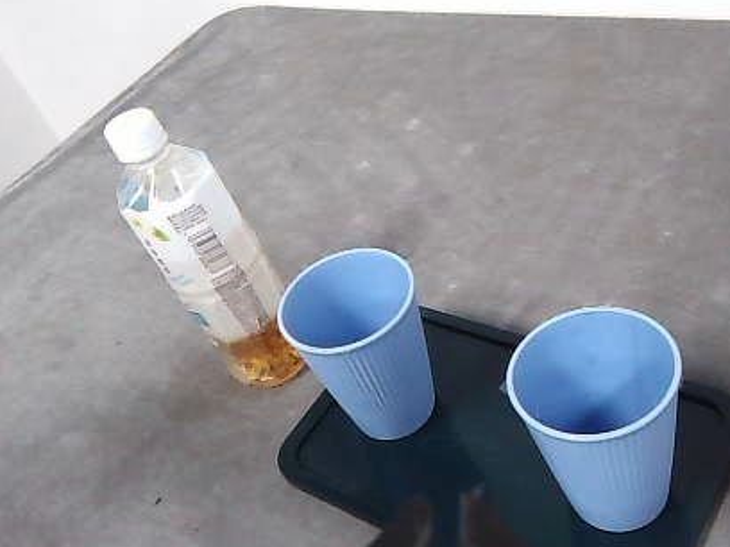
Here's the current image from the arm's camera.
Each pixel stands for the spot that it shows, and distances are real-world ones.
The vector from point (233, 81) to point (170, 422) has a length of 484 millimetres.
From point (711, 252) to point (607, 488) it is 238 millimetres.
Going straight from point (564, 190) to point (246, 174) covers 320 millimetres.
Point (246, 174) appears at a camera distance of 806 millimetres.
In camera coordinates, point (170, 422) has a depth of 597 millimetres.
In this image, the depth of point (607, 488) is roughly 383 millimetres.
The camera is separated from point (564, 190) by 646 millimetres.
